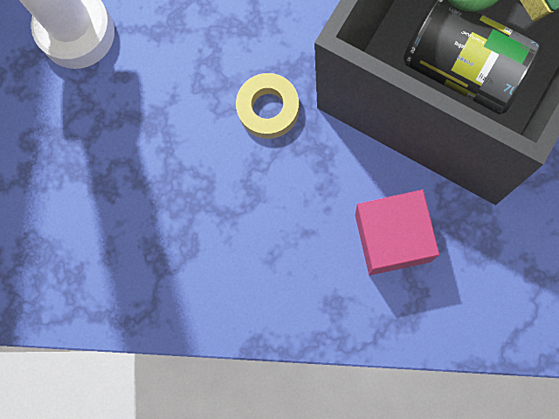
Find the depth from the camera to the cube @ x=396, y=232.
69.1 cm
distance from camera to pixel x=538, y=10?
65.5 cm
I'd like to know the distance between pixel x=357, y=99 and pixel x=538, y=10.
16.9 cm
